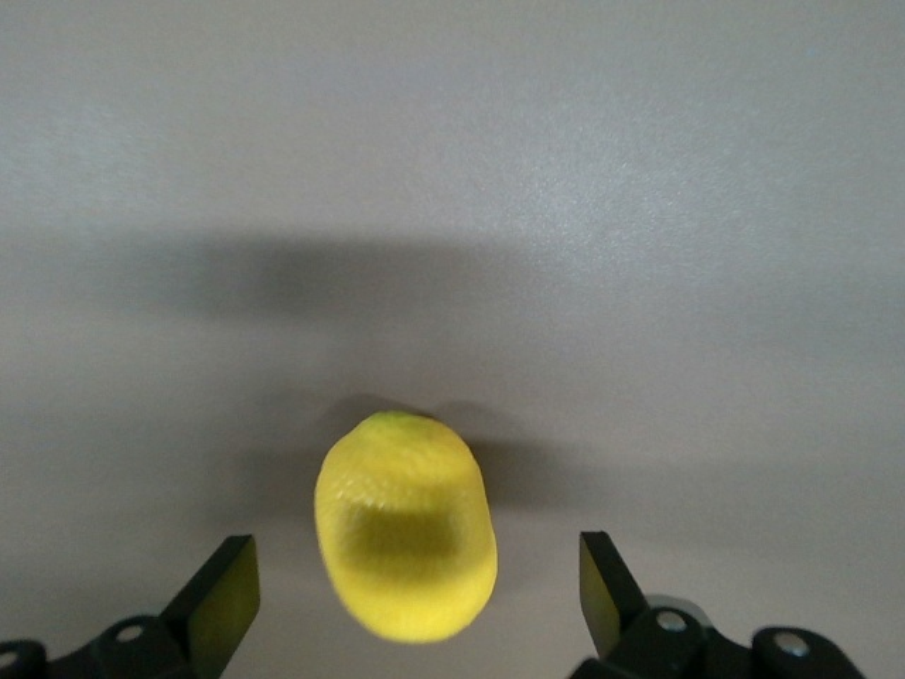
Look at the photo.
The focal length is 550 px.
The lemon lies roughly 2.0 cm from the fingertips.
